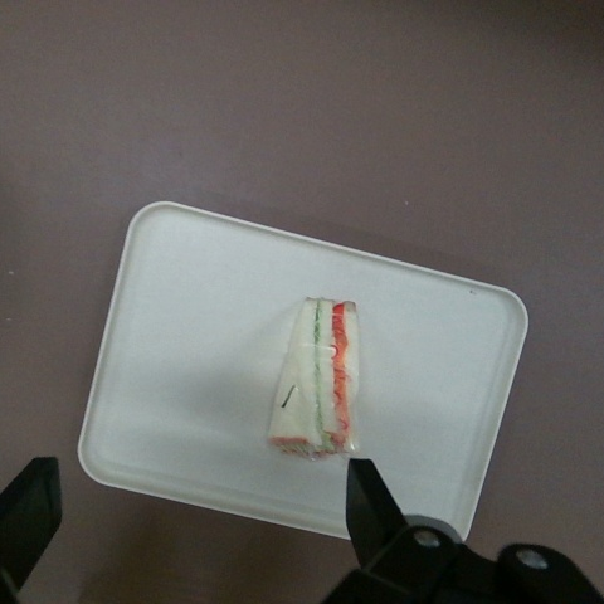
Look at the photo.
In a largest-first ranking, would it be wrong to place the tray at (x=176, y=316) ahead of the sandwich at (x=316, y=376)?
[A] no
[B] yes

[A] no

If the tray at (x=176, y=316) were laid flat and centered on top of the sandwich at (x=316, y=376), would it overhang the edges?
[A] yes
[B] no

[A] yes

